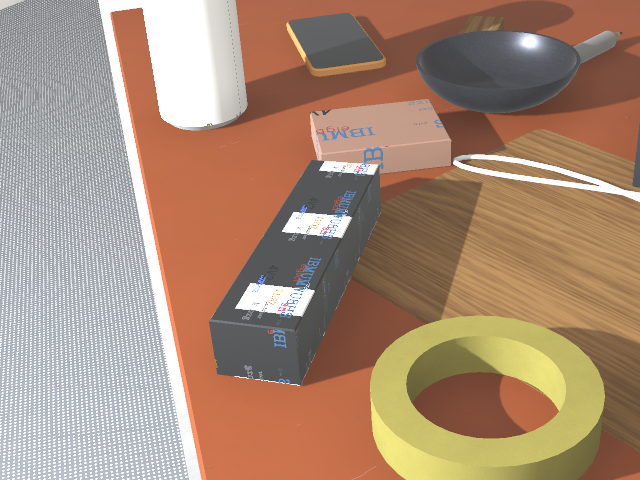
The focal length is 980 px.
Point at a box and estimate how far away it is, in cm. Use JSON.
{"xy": [383, 136], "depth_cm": 71.6}
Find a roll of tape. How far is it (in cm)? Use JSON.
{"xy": [488, 354], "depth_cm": 50.8}
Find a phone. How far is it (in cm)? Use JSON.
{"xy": [335, 45], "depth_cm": 92.3}
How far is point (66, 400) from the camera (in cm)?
192.2
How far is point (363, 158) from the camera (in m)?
0.70
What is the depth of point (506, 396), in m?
0.50
